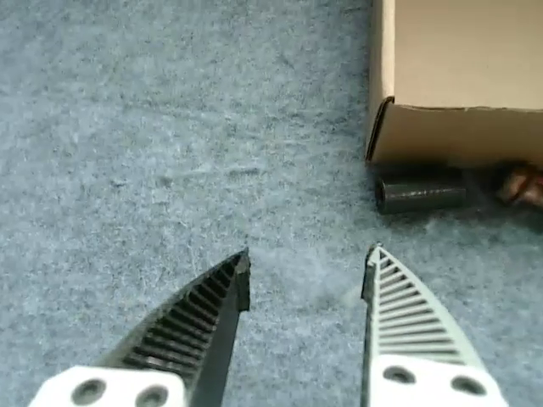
Can you tell me whether point (128, 365) or point (144, 261) is closer to the camera? point (128, 365)
what is distance of the loose sleeve at (421, 192) to the camera
(Unit: cm) No need to be exact. Spell it out. sixteen centimetres
Quick one: depth of point (522, 220)? (Unit: cm) No need to be exact. Spell it out. seventeen centimetres
What's the spatial distance between the loose sleeve at (421, 192) and point (128, 365)? (Unit: cm) No need to be exact. Spell it out. thirteen centimetres
